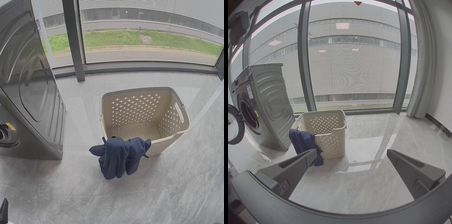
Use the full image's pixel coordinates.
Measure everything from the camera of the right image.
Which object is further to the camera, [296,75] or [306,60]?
[296,75]

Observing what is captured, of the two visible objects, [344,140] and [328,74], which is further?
[328,74]

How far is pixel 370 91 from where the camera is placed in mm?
1140

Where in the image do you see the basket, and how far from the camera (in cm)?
[326,128], 74.5 cm

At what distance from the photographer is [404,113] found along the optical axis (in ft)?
3.72

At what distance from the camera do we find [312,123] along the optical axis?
0.71 metres

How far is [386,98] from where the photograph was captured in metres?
1.20

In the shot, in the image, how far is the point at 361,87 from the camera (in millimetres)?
1116

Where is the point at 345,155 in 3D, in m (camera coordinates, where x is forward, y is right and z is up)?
(0.628, 0.047, -0.397)

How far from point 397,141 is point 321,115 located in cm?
85.3

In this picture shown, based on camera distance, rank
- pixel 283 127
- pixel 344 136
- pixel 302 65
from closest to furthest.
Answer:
1. pixel 344 136
2. pixel 283 127
3. pixel 302 65

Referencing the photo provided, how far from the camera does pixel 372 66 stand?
95.7 cm

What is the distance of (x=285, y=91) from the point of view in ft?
2.38

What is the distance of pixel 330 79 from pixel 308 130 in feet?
2.54

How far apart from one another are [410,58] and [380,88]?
78.6cm

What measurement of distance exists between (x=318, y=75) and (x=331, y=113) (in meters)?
0.71

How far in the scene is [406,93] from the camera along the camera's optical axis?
104.4cm

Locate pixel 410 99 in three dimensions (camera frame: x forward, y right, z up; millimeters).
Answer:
(953, 1178, 214)
